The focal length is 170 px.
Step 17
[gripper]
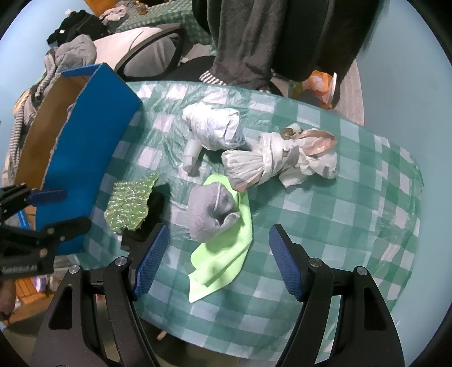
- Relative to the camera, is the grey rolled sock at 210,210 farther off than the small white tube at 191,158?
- Nope
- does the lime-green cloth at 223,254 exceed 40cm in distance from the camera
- Nope
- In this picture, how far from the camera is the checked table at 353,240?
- 17.1cm
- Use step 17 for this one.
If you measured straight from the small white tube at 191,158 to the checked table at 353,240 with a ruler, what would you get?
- 24.0cm
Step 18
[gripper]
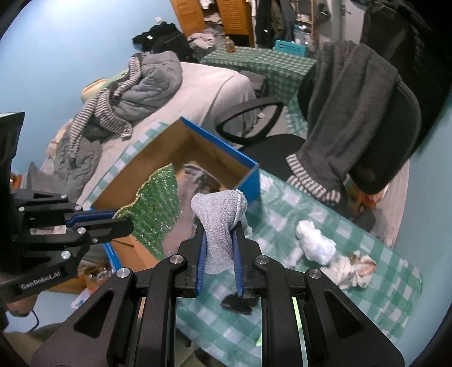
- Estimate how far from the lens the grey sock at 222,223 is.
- 10.2cm
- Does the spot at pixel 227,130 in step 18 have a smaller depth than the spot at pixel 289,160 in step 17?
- Nope
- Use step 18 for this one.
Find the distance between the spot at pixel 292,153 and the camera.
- 64.2cm
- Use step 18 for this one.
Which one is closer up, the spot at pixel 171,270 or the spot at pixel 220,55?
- The spot at pixel 171,270
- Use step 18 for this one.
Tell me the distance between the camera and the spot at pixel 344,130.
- 42.0cm
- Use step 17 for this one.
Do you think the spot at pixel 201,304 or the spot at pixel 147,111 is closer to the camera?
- The spot at pixel 201,304
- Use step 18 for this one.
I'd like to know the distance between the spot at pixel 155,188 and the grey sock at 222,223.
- 8.6cm
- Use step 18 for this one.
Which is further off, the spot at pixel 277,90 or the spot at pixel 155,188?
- The spot at pixel 277,90
